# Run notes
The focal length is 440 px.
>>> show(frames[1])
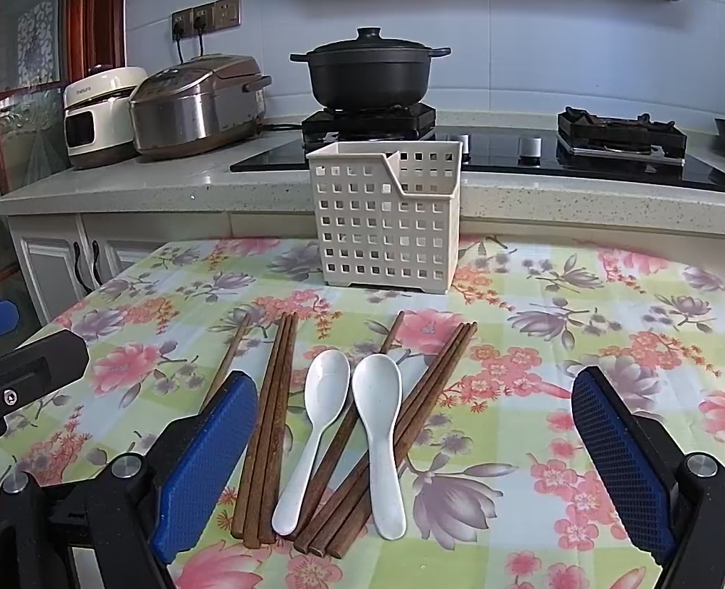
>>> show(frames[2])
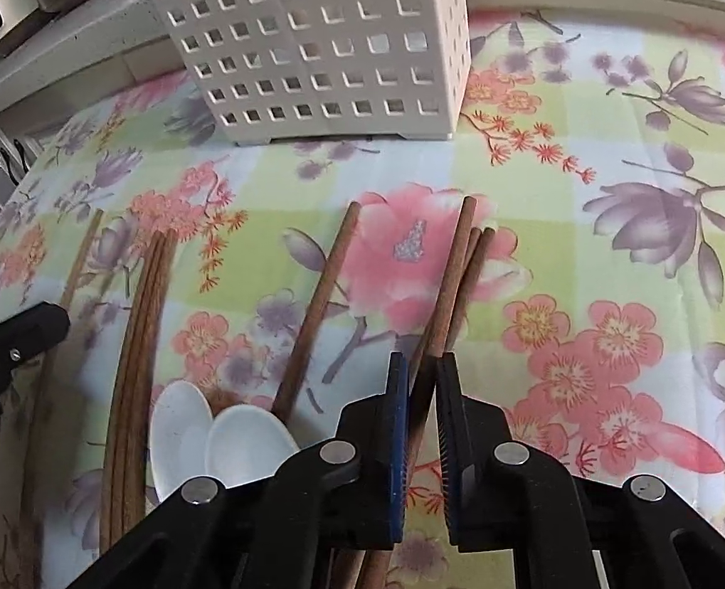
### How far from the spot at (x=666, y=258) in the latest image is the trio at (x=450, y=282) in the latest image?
9.0 centimeters

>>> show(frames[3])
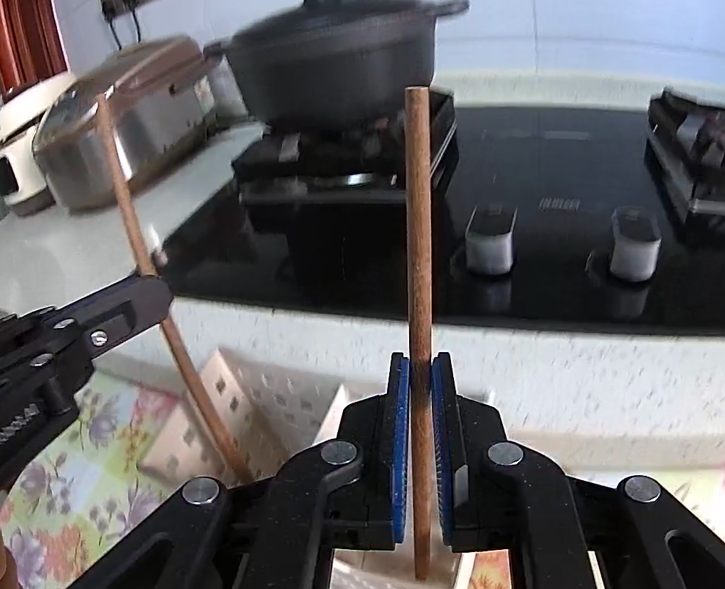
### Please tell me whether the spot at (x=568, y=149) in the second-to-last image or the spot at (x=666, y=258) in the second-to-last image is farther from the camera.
the spot at (x=568, y=149) in the second-to-last image

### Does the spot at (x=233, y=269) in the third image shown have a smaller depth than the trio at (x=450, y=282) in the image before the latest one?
no

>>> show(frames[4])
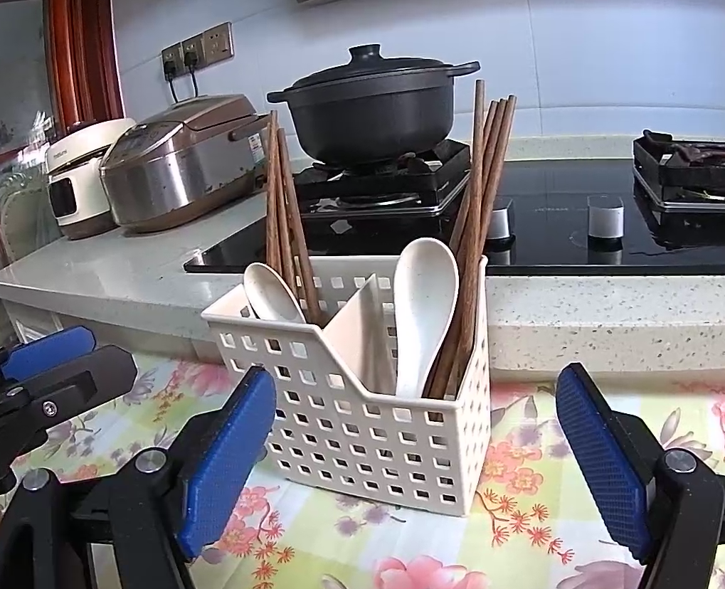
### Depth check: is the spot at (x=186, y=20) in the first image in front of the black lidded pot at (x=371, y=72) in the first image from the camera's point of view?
no

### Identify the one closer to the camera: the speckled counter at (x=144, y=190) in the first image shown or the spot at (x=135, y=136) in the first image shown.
the speckled counter at (x=144, y=190) in the first image shown

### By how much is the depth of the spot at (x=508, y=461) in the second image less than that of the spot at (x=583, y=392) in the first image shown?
3.2 centimeters

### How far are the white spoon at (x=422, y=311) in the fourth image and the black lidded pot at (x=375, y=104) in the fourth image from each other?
32.7 centimeters

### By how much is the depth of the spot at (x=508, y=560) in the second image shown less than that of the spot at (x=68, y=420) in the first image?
19.2 centimeters

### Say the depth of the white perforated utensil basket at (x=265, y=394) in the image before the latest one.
23.6 centimeters

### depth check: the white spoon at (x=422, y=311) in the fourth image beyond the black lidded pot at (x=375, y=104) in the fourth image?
no

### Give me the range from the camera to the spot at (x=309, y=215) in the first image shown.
58.2 centimeters

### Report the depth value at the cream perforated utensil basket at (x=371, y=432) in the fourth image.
23.5 centimeters

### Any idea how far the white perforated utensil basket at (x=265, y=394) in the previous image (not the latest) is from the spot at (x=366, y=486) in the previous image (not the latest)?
16.7 centimeters

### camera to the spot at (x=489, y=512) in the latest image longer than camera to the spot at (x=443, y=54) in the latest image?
no

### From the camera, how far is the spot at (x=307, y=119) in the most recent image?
51.8 centimeters

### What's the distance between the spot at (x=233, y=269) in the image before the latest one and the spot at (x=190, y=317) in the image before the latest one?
6.2 centimeters

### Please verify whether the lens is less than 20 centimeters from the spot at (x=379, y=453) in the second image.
yes

